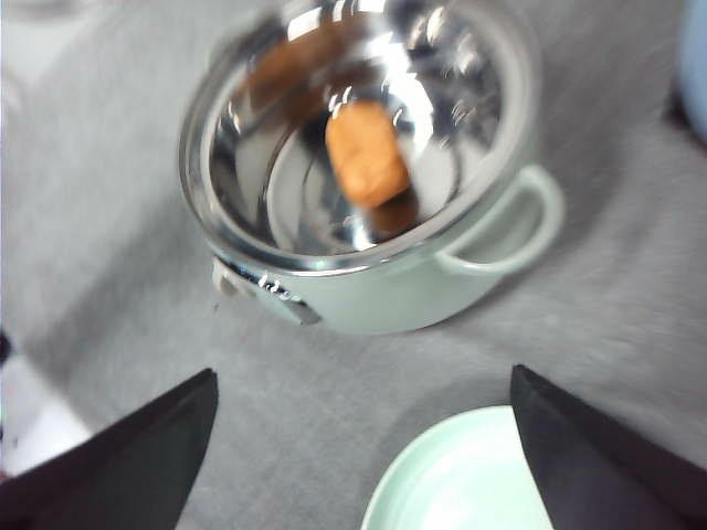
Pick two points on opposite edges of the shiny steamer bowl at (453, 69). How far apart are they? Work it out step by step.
Physical span ≈ 22.1 cm
Opposite edges: (184, 193), (537, 134)
Apparent span = √((537 − 184)² + (193 − 134)²) = 358 px
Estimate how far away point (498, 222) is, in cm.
27.5
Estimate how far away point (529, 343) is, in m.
0.354
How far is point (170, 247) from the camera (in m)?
0.494
